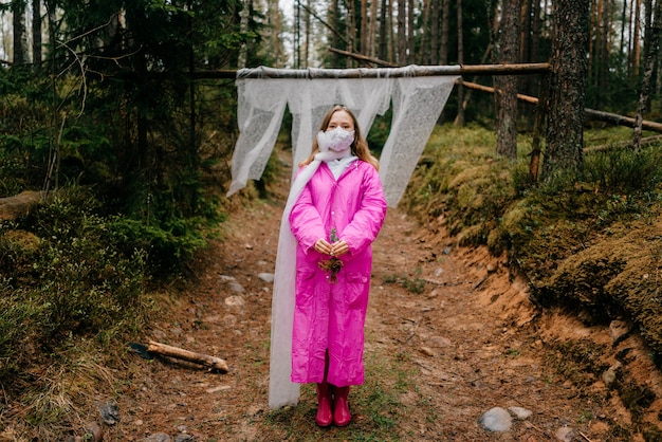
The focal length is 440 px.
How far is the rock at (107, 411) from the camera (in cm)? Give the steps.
Edges: (109, 401), (109, 425)
Real size ≈ 18.0 cm
Size in the image = 425 − 401 = 24 px
Distance from the camera = focal length × real size ÷ size in the image = 440 × 18.0 ÷ 24 = 330.0 cm
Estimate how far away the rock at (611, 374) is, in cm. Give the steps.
Edges: (603, 382), (621, 364)
Real size ≈ 19.2 cm
Size in the image = √((621 − 603)² + (382 − 364)²) = 25 px
Distance from the camera = focal length × real size ÷ size in the image = 440 × 19.2 ÷ 25 = 337.9 cm
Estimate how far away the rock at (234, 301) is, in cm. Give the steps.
Edges: (224, 300), (244, 301)
Real size ≈ 26.9 cm
Size in the image = √((244 − 224)² + (301 − 300)²) = 20 px
Distance from the camera = focal length × real size ÷ size in the image = 440 × 26.9 ÷ 20 = 591.8 cm
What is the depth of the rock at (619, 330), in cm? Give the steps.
Edges: (614, 319), (614, 345)
Real size ≈ 19.4 cm
Size in the image = 345 − 319 = 26 px
Distance from the camera = focal length × real size ÷ size in the image = 440 × 19.4 ÷ 26 = 328.3 cm
